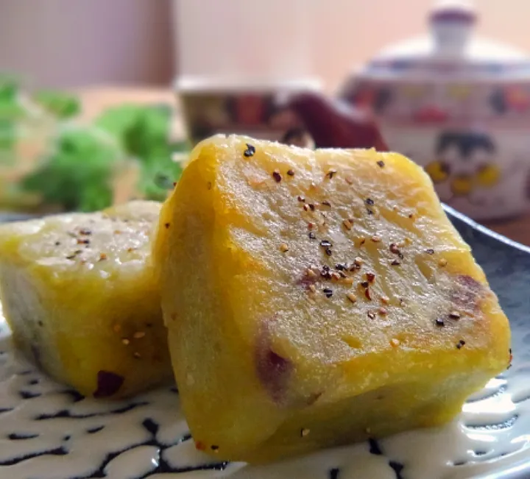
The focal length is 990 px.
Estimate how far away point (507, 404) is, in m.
0.16
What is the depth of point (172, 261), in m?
0.15
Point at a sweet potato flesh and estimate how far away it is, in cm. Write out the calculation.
Position in the image: (316, 298)
Edge pixels: (160, 230), (493, 374)
Apparent span = sqrt((493 - 160)^2 + (374 - 230)^2) = 363 px
True span ≈ 5.5 cm
Depth = focal length * true span / apparent span = 990 * 5.5 / 363 = 15.0 cm
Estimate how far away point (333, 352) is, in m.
0.14
